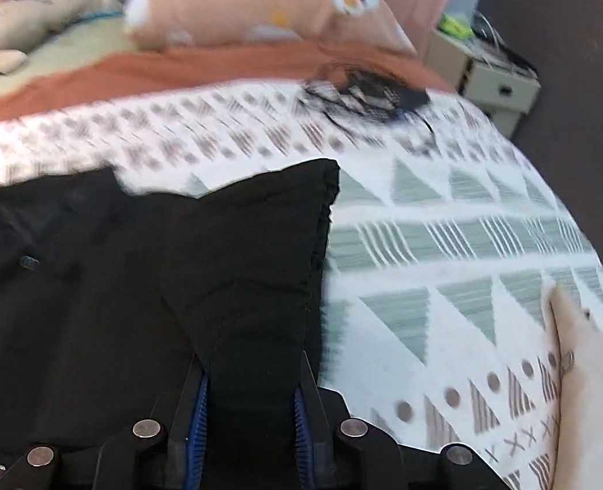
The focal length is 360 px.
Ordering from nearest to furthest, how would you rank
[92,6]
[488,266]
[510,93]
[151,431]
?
1. [151,431]
2. [488,266]
3. [92,6]
4. [510,93]

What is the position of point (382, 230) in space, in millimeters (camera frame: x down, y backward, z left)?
(-16, -381, -86)

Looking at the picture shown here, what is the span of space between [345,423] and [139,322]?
0.24 metres

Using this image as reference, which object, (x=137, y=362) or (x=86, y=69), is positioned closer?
(x=137, y=362)

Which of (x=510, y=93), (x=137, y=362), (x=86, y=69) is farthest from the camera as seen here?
(x=510, y=93)

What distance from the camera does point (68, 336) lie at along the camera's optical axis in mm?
249

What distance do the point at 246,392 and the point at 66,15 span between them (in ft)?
3.99

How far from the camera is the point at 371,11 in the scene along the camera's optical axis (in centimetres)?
67.3

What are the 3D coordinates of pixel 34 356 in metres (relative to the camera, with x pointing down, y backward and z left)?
(0.089, -0.231, 0.216)

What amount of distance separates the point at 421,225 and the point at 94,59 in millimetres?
729

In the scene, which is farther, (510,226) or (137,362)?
(510,226)

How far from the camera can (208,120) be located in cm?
46.7

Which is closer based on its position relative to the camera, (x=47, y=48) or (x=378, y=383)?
(x=378, y=383)

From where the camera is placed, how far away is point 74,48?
692mm

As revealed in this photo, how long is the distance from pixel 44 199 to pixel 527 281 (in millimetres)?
551

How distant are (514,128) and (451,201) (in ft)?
4.49

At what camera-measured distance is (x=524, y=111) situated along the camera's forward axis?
125.4 centimetres

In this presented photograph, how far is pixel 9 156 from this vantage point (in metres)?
0.39

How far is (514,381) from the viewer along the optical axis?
0.28 metres

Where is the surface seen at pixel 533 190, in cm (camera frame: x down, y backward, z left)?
(-9.2, -48.4, -36.7)

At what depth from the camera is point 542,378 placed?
0.29 m

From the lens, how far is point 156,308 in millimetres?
281

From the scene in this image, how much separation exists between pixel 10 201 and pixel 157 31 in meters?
0.47
